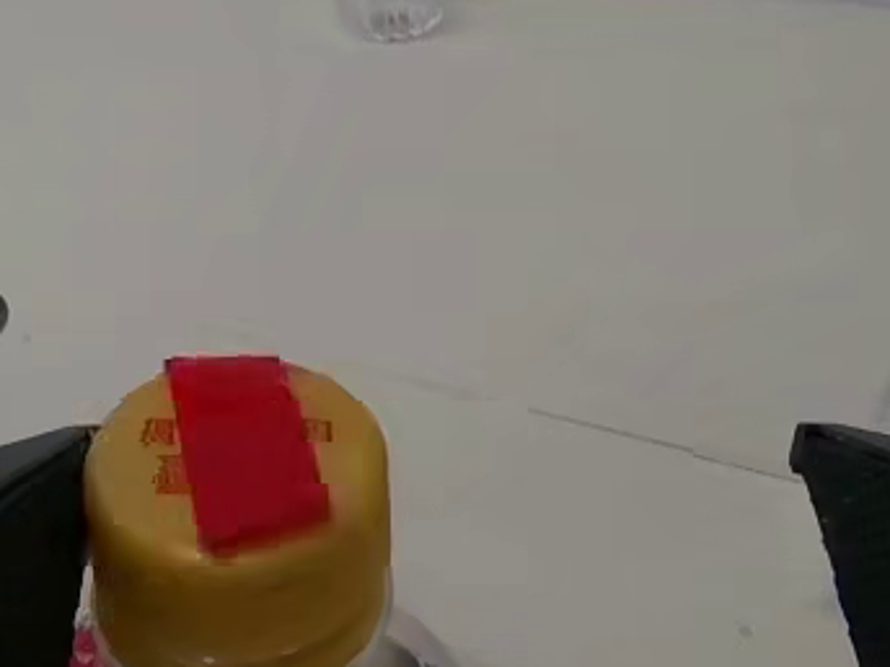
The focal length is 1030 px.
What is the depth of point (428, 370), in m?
0.408
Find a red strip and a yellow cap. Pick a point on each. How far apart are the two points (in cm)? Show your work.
Red strip: pixel (249, 461), depth ≈ 8.8 cm
Yellow cap: pixel (249, 629), depth ≈ 8.4 cm
Offset in the image plane ≈ 1.3 cm
Depth offset = 8.8 − 8.4 = 0.4 cm
Straight-line distance = √(offset in the image plane² + depth offset²) = √(1.3² + 0.4²) = 1.4 cm
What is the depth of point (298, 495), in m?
0.085
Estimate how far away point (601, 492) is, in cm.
35.2
